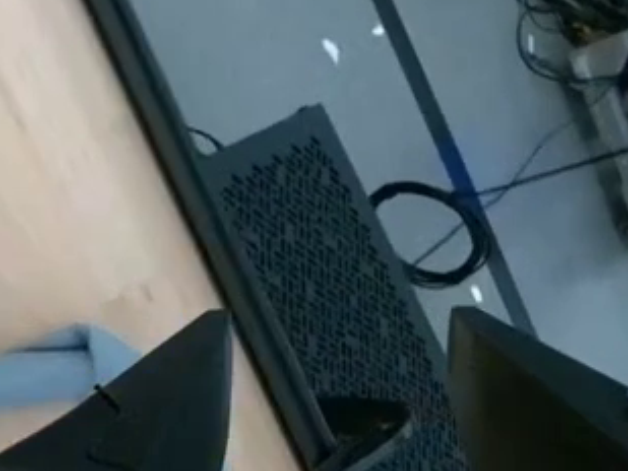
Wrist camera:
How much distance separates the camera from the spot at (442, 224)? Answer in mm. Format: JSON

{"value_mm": 1730}

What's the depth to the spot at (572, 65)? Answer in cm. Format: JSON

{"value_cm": 206.8}

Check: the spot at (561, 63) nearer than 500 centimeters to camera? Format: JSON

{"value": true}

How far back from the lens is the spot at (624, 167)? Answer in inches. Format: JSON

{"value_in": 81.0}

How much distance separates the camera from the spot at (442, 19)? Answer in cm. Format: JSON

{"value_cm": 186.9}

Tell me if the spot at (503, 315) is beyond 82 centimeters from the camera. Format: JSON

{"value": true}

